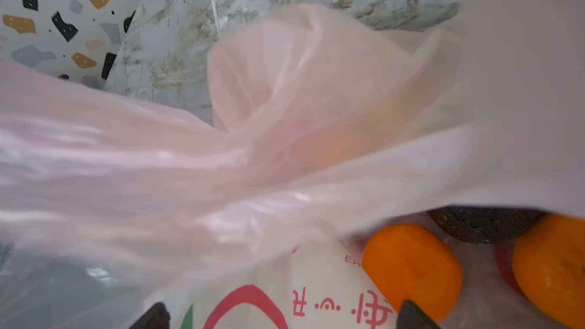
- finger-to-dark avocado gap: 13.5 cm
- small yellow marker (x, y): no small yellow marker in view
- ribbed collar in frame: no
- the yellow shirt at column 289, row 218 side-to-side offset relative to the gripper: no yellow shirt visible
